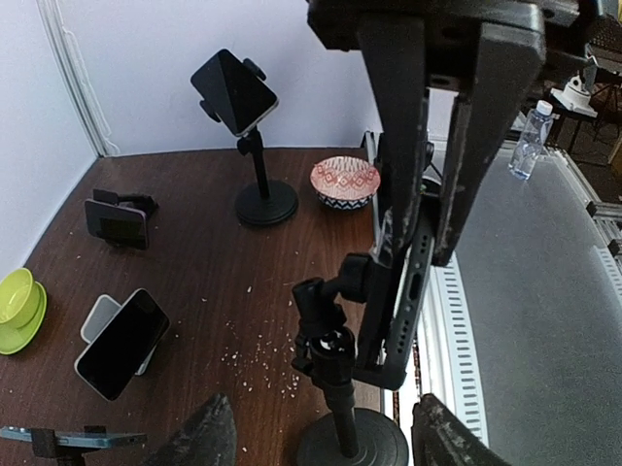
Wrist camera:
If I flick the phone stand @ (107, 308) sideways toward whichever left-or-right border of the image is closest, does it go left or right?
left
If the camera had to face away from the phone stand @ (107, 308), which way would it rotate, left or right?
right
